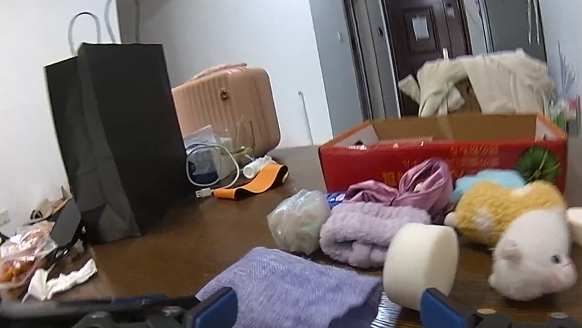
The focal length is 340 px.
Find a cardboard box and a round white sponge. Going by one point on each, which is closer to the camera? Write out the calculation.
Cardboard box: pixel (378, 150), depth: about 42.2 cm
Round white sponge: pixel (423, 254), depth: about 20.7 cm
Comparison: 20.7 < 42.2
Closer to the camera: round white sponge
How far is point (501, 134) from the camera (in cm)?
53.8
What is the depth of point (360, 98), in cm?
373.1
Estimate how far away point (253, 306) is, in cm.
20.9
